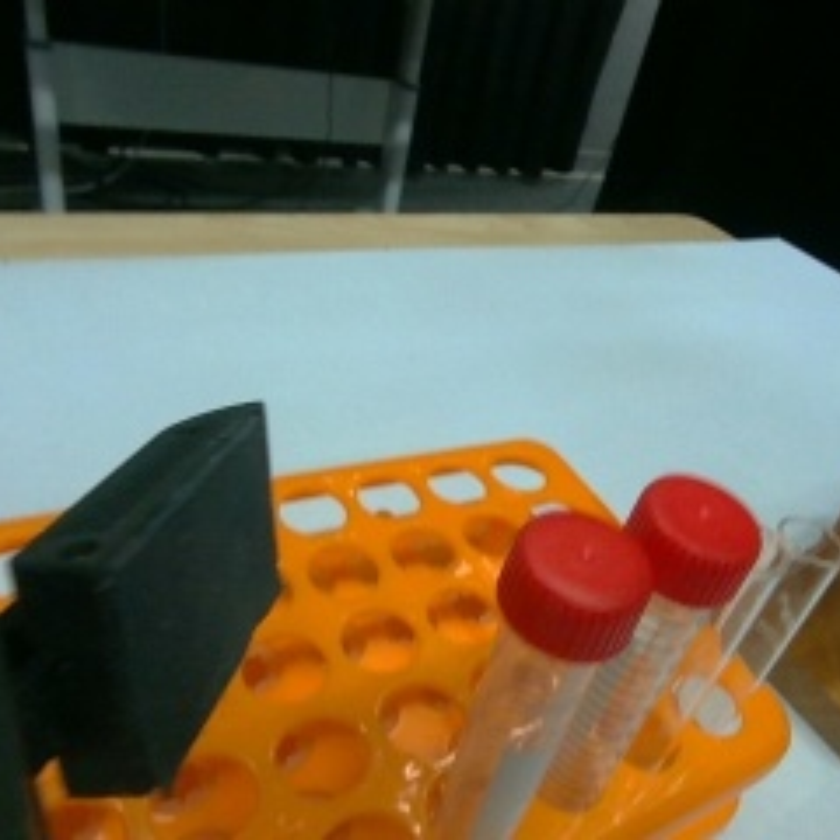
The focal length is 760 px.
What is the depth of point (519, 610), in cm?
10.6
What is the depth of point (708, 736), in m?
0.18
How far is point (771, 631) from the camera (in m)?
0.17
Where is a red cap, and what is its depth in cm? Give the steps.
Location: (572, 579)
Endpoints: (508, 557), (639, 616)
Size in pixels = √((639 - 508)² + (616 - 557)²) = 144 px
True size ≈ 2.0 cm
Distance from the camera = focal length · true size / size in pixels = 760 · 2.0 / 144 = 10.6 cm
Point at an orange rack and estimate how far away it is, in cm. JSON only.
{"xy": [320, 750], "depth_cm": 15.7}
